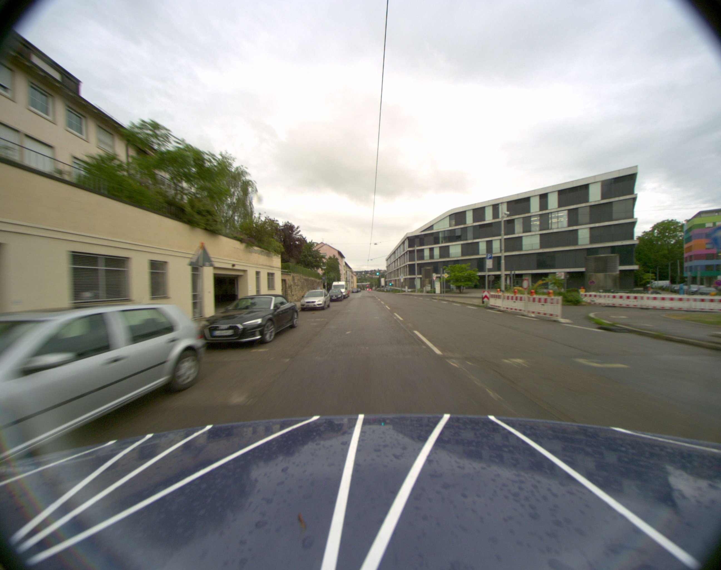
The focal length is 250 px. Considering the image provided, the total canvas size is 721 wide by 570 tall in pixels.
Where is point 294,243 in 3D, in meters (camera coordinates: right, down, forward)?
(-7.78, -5.09, 29.08)

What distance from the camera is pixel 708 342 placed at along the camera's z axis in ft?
24.8

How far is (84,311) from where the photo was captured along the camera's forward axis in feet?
22.4

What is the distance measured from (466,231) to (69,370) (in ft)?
202

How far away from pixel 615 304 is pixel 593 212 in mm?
30190

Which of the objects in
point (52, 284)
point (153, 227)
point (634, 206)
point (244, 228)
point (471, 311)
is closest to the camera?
point (52, 284)

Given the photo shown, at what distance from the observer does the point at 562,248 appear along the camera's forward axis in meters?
44.8

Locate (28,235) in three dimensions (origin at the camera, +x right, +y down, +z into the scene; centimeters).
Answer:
(-757, -118, 575)

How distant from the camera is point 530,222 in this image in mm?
48083

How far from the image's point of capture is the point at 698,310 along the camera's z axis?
65.8 ft

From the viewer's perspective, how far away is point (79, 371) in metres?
3.06

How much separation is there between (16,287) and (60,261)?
1.03m

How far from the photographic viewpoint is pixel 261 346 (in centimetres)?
715

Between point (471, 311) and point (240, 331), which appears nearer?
point (240, 331)

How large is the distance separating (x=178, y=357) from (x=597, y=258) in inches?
2113

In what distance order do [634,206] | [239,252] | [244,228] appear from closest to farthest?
[239,252] → [244,228] → [634,206]

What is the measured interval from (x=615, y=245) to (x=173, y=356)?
53911 mm

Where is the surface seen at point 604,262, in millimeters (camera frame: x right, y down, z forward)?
(32386, -3429, 33854)

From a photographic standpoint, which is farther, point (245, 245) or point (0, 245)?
point (245, 245)

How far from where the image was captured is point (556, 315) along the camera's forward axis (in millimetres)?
11137

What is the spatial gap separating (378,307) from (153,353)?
2397 cm

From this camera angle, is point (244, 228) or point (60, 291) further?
point (244, 228)

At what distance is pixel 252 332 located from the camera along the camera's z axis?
6.84m
